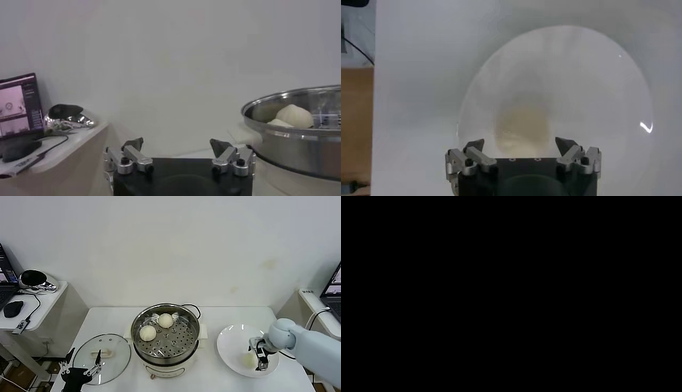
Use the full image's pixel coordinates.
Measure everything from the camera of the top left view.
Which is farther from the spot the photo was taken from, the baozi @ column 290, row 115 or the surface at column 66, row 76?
The surface at column 66, row 76 is further away.
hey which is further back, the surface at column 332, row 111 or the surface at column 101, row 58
Looks like the surface at column 101, row 58.
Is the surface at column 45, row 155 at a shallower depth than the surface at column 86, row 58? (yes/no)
Yes.
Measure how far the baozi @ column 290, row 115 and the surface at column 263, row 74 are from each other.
Roughly 288 mm in a straight line.
